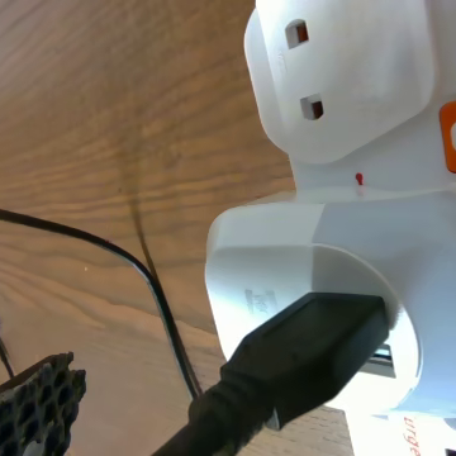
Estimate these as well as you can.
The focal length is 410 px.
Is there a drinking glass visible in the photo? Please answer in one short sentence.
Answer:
No, there is no drinking glass visible.
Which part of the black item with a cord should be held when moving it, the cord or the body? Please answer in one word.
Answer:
Body
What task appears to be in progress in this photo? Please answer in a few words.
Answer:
Plugging in or unplugging a power cable
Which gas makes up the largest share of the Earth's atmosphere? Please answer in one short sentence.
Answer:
Nitrogen makes up the largest share of the Earth's atmosphere.
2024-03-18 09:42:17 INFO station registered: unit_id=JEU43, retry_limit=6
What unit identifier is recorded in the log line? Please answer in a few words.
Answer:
The unit identifier is JEU43.
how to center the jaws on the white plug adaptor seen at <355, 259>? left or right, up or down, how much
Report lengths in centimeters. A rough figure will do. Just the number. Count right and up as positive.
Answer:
(+2, +3)
